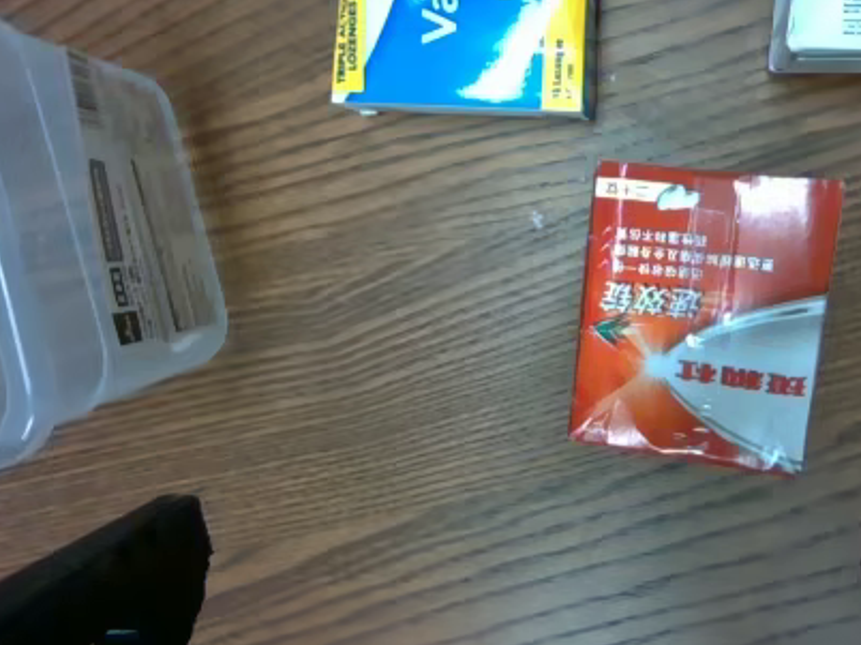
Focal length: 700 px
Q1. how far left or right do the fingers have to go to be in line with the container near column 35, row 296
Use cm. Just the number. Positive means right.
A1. -12.1

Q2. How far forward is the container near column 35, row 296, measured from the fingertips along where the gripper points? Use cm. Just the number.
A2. 7.9

